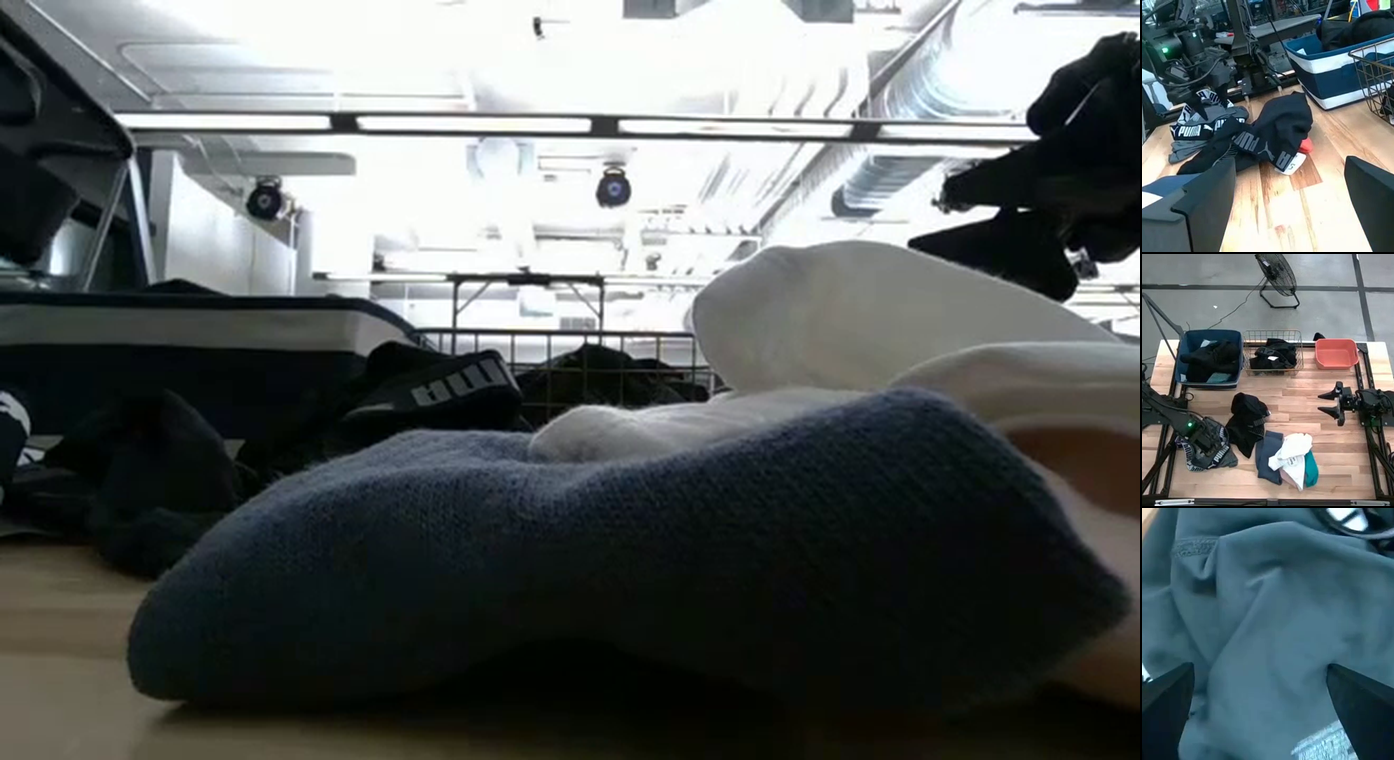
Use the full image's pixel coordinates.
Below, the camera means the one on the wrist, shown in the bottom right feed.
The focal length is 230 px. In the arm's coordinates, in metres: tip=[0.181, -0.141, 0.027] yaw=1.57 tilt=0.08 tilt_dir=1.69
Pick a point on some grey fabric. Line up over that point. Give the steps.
Grey fabric: at (1279, 627)
Spot straight below the gripper: (1258, 671)
Offset right in the picture ≈ 0.010 m
Offset up in the picture ≈ 0.021 m
Picture right, in the arm's axes = (cos(yaw), sin(yaw)) = (cos(1.57), sin(1.57)) = (0.001, 1.000)
Picture up, in the arm's axes = (-sin(yaw), cos(yaw)) = (-1.000, 0.001)
Move = offset right * picture right + offset up * picture up = 0.010 * (0.001, 1.000) + 0.021 * (-1.000, 0.001) = (-0.021, 0.010) m
Goal = tip + move = (0.181, -0.141) + (-0.021, 0.010) = (0.160, -0.131) m
Distance to move = sqrt((-0.021)^2 + 0.010^2) = 0.023 m
Lined up before moving (within 0.02 m)? 0.023 >= 0.02, so no
